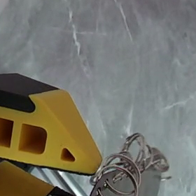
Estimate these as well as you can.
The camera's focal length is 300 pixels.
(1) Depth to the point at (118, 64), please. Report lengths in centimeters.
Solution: approximately 47.8 cm
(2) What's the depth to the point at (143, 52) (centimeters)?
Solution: approximately 45.7 cm
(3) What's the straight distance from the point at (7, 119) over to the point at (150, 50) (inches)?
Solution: approximately 14.9 in
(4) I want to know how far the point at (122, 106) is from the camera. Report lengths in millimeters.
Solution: approximately 457 mm
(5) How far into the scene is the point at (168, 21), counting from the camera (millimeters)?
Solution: approximately 446 mm
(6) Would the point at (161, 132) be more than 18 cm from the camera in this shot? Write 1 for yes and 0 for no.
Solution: 1
